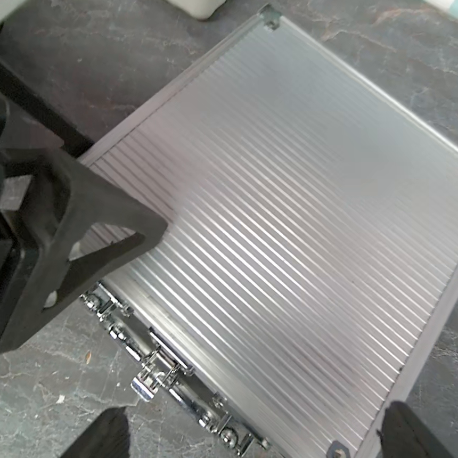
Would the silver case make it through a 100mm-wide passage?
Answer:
No.
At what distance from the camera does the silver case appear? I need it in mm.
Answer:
213mm.
